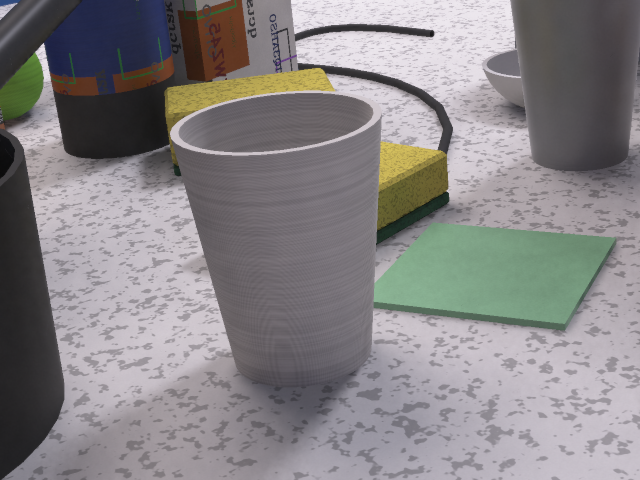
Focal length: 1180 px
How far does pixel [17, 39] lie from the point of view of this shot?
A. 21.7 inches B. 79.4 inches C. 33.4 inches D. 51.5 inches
A
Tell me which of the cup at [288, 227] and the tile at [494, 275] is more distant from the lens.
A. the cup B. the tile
B
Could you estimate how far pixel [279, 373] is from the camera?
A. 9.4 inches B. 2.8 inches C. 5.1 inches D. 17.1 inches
D
